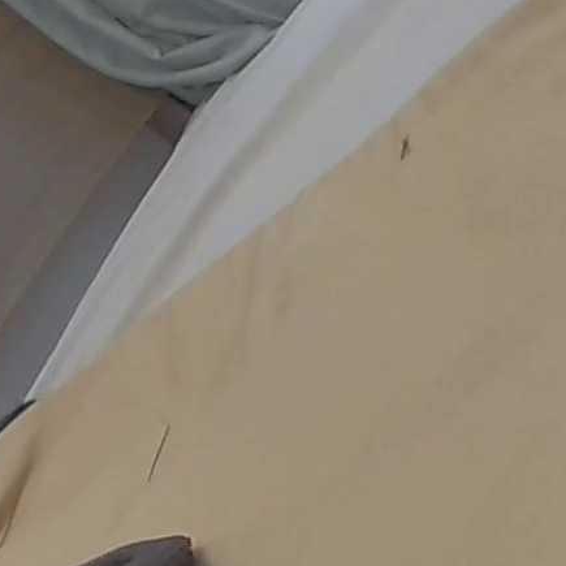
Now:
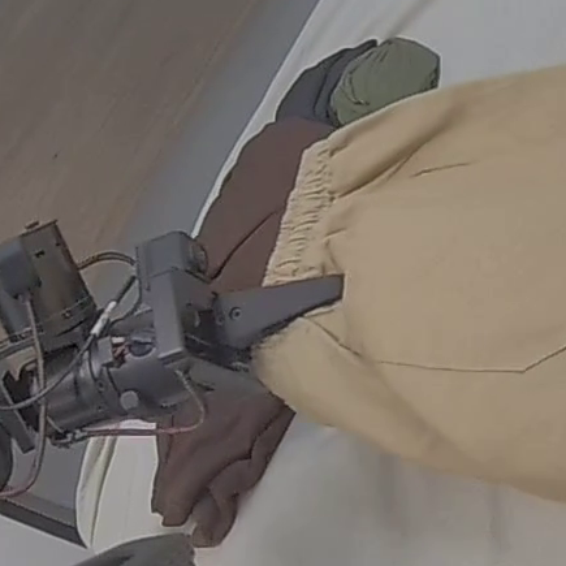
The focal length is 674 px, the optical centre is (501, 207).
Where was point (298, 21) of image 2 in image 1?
[55, 332]
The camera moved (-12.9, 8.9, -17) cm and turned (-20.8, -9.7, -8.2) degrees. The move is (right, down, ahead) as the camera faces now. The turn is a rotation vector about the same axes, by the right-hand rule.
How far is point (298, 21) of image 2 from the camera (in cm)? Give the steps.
Match in image 1: (55, 332)
Lens distortion: too large to triangulate
Estimated depth ≈ 114.9 cm
